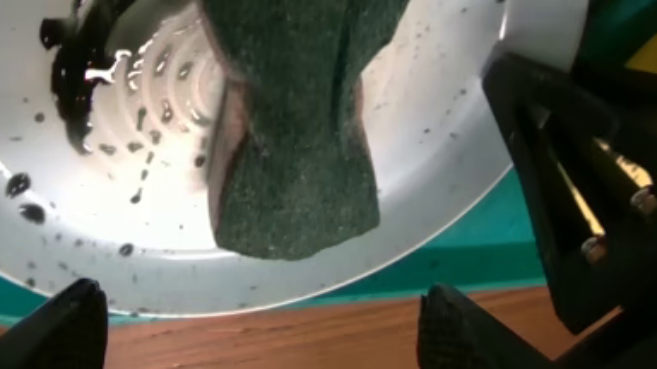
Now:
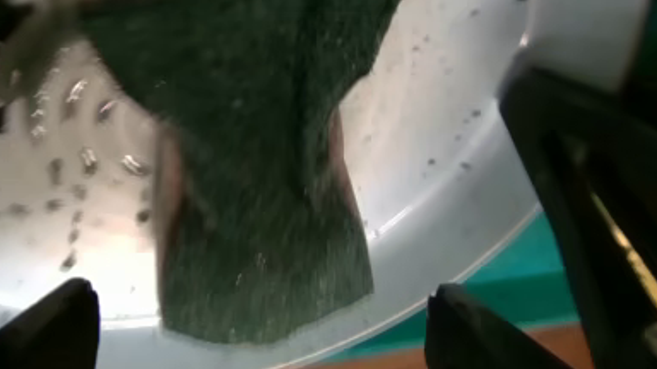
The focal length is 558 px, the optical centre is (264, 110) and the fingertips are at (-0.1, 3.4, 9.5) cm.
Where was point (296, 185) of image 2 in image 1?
[333, 124]
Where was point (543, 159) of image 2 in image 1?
[514, 122]
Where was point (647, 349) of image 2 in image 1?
[583, 256]
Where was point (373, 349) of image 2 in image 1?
[371, 296]
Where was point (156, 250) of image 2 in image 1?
[211, 185]
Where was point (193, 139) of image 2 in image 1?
[269, 82]
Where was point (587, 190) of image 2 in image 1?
[546, 147]
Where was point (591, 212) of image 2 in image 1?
[548, 164]
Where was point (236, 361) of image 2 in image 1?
[260, 292]
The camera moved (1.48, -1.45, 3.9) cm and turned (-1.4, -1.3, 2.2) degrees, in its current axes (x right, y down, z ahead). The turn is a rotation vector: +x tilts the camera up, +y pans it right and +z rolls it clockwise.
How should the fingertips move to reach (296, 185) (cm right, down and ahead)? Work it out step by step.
In image 1: (333, 124)
Lens distortion: small
With the camera's turn undone = (333, 124) rotated by (1.4, 1.3, -2.2) degrees = (346, 107)
Disparity in y = 107 − 185 = -78 px
Pixels from centre = 107 − 110 = -3 px
Depth = (focal length × move down − pixels from centre × move ahead) / disparity = (558 × (-1.45) − (-3) × 3.9) / (-78) = (-809.1 − (-11.7)) / (-78) = -797.4 / (-78) = 10.2 cm
Right of the camera = (x − centre x) × depth / focal length = (296 − 264) × 10.2 / 558 = 0.6 cm
Down from the camera = (y − centre y) × depth / focal length = (185 − 110) × 10.2 / 558 = 1.4 cm
Offset = (right, down, depth) − fingertips = (0.6, 1.4, 10.2) − (-0.1, 3.4, 9.5) = (0.7, -2.0, 0.7) cm
Between the fingers? maybe
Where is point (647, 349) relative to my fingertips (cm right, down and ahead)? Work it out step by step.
In image 1: (583, 256)
Lens distortion: small
With the camera's turn undone = (583, 256) rotated by (1.4, 1.3, -2.2) degrees = (603, 231)
Disparity in y = 231 − 349 = -118 px
Pixels from centre = 231 − 110 = 121 px
Depth = (focal length × move down − pixels from centre × move ahead) / disparity = (558 × (-1.45) − 121 × 3.9) / (-118) = (-809.1 − 471.9) / (-118) = -1281 / (-118) = 10.9 cm
Right of the camera = (x − centre x) × depth / focal length = (647 − 264) × 10.9 / 558 = 7.5 cm
Down from the camera = (y − centre y) × depth / focal length = (349 − 110) × 10.9 / 558 = 4.7 cm
Offset = (right, down, depth) − fingertips = (7.5, 4.7, 10.9) − (-0.1, 3.4, 9.5) = (7.6, 1.3, 1.4) cm
Between the fingers? no
